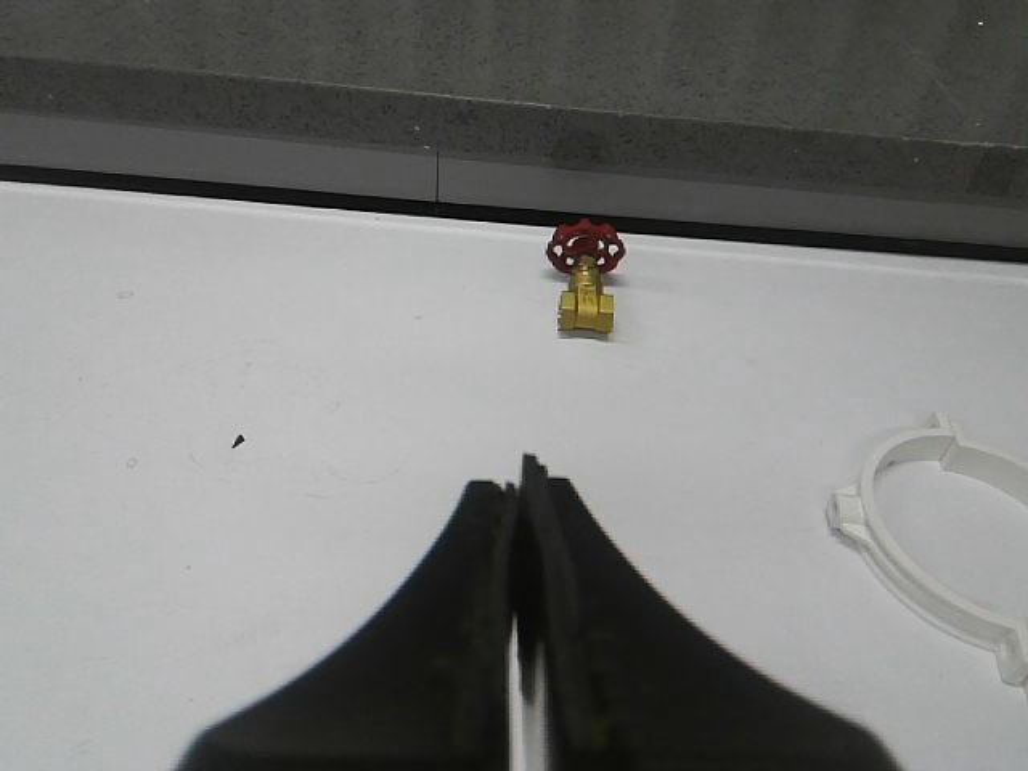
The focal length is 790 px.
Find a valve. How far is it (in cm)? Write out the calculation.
Location: (587, 249)
Endpoints: (580, 328), (588, 220)
Apparent span = sqrt((588 - 580)^2 + (328 - 220)^2) = 108 px
Actual span ≈ 7.3 cm
Depth = focal length * actual span / apparent span = 790 * 7.3 / 108 = 53.4 cm
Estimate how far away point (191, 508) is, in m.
0.387
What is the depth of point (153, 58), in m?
0.534
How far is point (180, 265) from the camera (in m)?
0.526
